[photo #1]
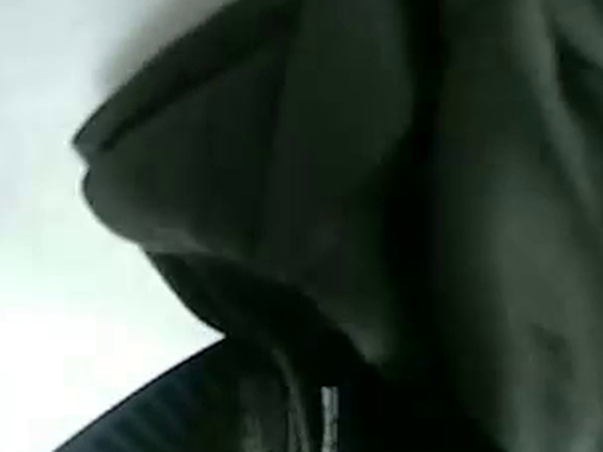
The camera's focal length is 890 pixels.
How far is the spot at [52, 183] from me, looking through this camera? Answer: 0.107 m
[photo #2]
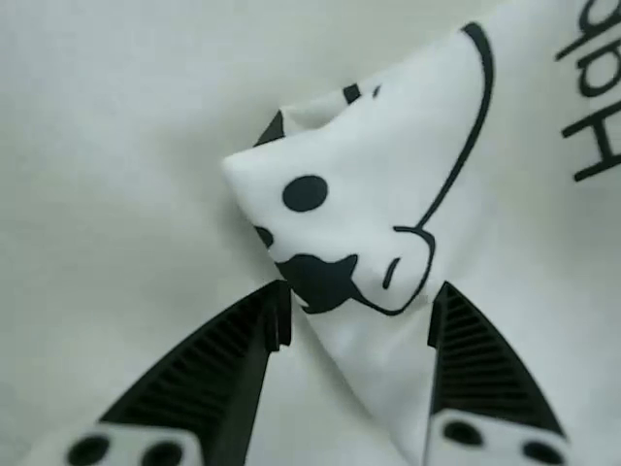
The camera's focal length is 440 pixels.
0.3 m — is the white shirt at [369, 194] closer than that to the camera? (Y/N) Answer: Y
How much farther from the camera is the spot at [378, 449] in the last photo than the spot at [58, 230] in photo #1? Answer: 0.077 m
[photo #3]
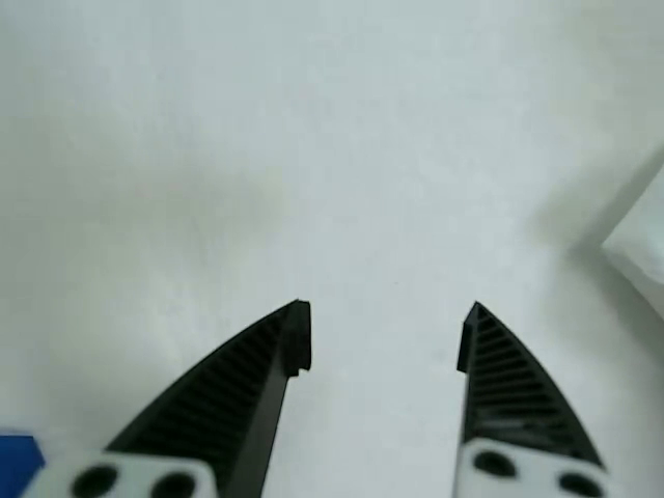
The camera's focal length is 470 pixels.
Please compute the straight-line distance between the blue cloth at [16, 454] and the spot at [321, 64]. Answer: 0.242 m
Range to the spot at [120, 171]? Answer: 0.217 m
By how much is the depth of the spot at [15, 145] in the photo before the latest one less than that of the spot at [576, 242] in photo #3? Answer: 0.062 m
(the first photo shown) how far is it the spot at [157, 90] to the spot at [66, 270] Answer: 0.029 m
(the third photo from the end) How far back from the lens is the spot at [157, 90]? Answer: 0.099 m
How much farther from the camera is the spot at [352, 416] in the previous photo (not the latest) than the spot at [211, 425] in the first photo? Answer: 0.074 m
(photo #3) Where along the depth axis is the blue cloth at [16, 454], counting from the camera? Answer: 0.235 m
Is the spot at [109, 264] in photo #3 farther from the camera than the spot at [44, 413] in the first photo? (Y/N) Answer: Y
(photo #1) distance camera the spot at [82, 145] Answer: 0.104 m
